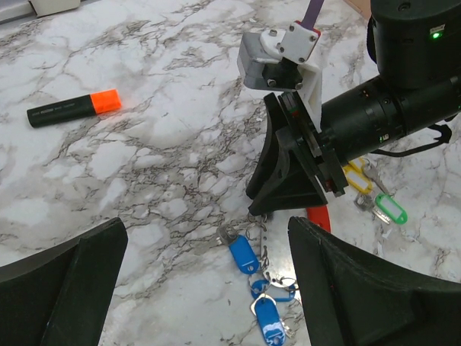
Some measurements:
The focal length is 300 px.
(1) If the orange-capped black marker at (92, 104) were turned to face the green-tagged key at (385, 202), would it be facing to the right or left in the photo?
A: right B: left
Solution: A
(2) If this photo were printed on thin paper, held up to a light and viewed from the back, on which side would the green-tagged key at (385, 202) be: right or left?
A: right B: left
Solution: B
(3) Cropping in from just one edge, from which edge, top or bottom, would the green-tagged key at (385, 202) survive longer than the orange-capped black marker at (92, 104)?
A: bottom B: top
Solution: B
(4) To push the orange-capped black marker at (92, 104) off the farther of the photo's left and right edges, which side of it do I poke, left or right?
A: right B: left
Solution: B
